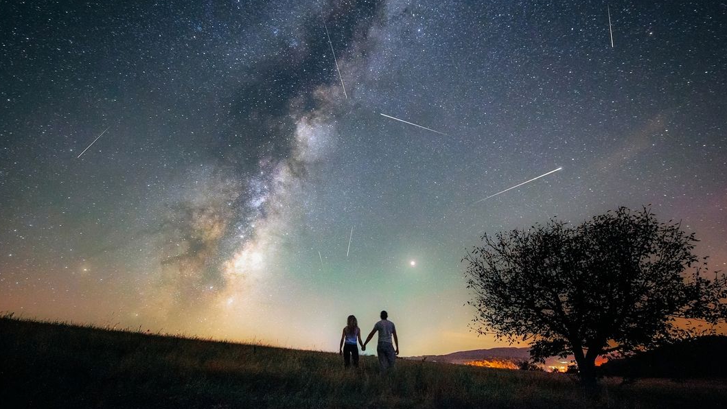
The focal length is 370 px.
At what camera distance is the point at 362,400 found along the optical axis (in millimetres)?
9662

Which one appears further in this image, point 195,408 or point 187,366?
point 187,366

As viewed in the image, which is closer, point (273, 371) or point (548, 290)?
point (273, 371)

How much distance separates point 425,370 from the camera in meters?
16.0

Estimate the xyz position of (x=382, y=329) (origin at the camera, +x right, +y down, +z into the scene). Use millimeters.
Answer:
(654, 4527, 13345)

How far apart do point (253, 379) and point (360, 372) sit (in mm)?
4093

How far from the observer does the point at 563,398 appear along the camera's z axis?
1203 cm

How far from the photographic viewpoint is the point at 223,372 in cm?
1071

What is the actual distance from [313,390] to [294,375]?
168cm

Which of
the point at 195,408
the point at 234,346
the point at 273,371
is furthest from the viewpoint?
the point at 234,346

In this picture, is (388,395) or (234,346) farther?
(234,346)

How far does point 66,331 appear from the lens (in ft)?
48.5

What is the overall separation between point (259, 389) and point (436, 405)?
4.78 metres

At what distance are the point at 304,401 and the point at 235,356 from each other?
697 cm

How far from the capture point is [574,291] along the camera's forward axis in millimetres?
16009

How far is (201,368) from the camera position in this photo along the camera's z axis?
1103cm

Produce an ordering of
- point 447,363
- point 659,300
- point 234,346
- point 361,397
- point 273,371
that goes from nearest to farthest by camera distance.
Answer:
1. point 361,397
2. point 273,371
3. point 659,300
4. point 234,346
5. point 447,363

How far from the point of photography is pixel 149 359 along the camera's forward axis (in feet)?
36.4

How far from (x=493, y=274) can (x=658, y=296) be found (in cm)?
612

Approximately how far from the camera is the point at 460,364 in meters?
29.8

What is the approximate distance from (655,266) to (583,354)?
4.74 metres

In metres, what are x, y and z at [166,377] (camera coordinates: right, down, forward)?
(-5.16, 4.55, 9.44)

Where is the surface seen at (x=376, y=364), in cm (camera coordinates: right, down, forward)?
(60, 763, 1756)
